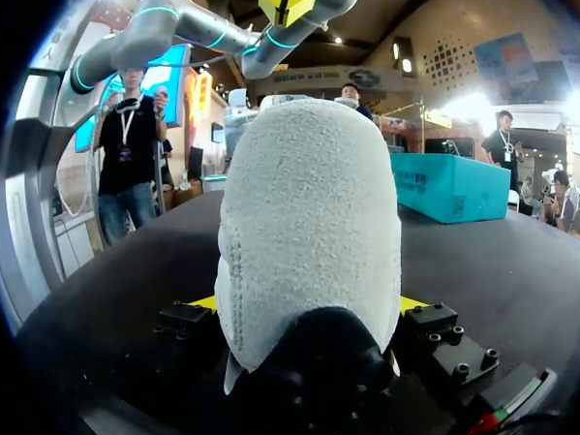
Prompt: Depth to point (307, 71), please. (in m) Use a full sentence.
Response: The z-distance from the camera to point (307, 71) is 5.33 metres.

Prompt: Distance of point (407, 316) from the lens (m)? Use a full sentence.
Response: The image puts point (407, 316) at a depth of 0.07 metres.

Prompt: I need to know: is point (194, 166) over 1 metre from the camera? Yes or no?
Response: Yes

